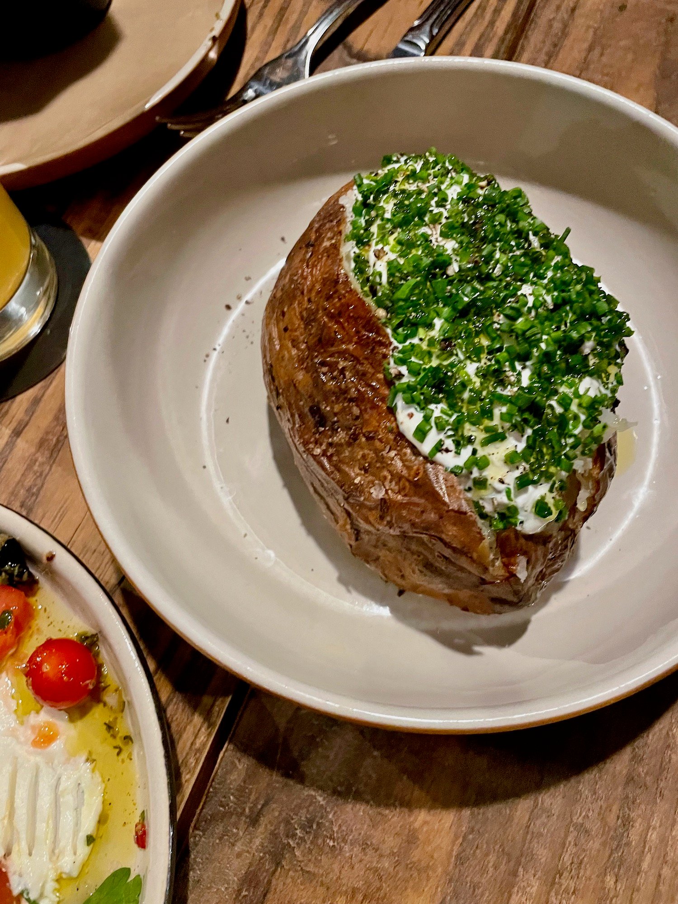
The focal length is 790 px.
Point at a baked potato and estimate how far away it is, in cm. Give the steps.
Position in the image: (366, 400)
Opposite edges: (333, 198), (525, 603)
Span in the image = sqrt((525 - 333)^2 + (603 - 198)^2) = 448 px
Physical span: about 14.7 cm
Depth = focal length * physical span / span in the image = 790 * 14.7 / 448 = 25.9 cm
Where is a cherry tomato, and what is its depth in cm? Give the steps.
Position in the image: (61, 672)
Opposite edges: (40, 701), (83, 643)
Span in the image = sqrt((83 - 40)^2 + (701 - 643)^2) = 72 px
Physical span: about 2.5 cm
Depth = focal length * physical span / span in the image = 790 * 2.5 / 72 = 27.4 cm
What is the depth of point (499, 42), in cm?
34.4
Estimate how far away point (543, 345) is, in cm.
24.4
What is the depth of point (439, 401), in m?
0.242
